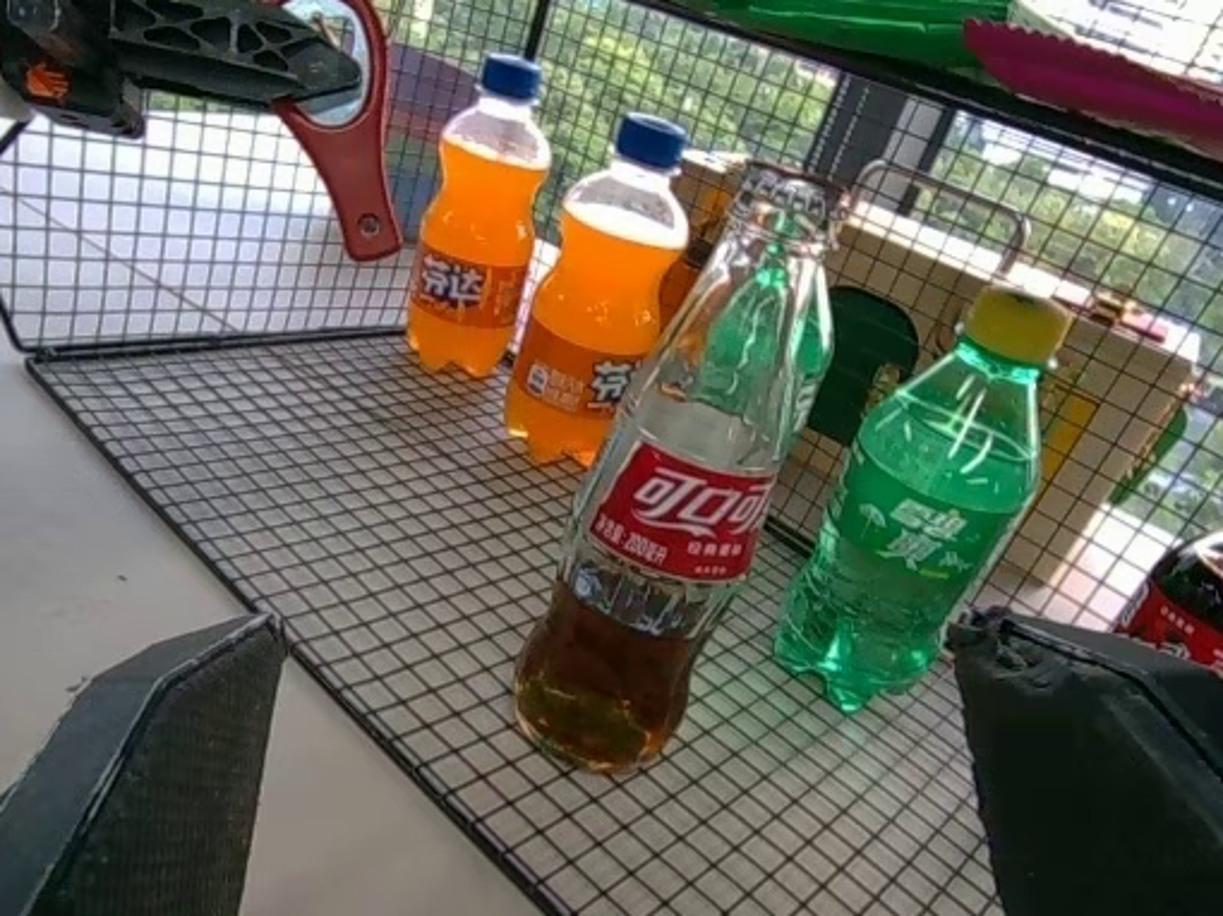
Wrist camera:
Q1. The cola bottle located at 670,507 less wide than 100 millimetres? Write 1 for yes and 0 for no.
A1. 1

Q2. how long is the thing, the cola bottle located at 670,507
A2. 177 millimetres

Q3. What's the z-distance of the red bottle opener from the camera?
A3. 325 millimetres

